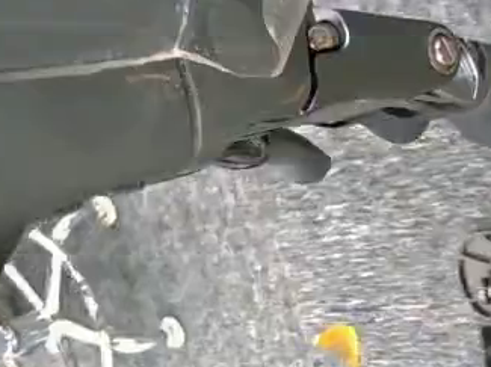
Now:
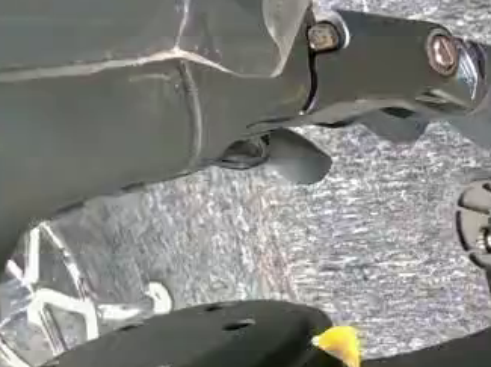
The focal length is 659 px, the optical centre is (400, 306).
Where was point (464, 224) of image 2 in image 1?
[467, 272]
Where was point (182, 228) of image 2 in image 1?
[196, 266]
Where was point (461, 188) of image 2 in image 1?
[465, 237]
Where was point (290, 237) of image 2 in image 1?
[300, 278]
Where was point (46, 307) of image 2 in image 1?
[63, 338]
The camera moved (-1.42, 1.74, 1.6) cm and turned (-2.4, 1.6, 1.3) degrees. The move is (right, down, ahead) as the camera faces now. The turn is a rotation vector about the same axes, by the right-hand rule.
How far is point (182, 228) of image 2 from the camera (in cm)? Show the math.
In image 1: (196, 266)
Lens distortion: small
Without the rotation = (196, 266) rotated by (2.4, -1.6, -1.3) degrees = (174, 243)
Shift in y = 243 - 228 = 15 px
Pixels from centre = 243 - 306 = -63 px
Depth = (focal length * move down - pixels from centre * move ahead) / shift = (659 * 1.74 - (-63) * 1.6) / 15 = (1146.66 - (-100.8)) / 15 = 1247.46 / 15 = 83.2 cm
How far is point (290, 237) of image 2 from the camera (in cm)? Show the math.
In image 1: (300, 278)
Lens distortion: small
Without the rotation = (300, 278) rotated by (2.4, -1.6, -1.3) degrees = (280, 253)
Shift in y = 253 - 237 = 16 px
Pixels from centre = 253 - 306 = -53 px
Depth = (focal length * move down - pixels from centre * move ahead) / shift = (659 * 1.74 - (-53) * 1.6) / 16 = (1146.66 - (-84.8)) / 16 = 1231.46 / 16 = 77.0 cm
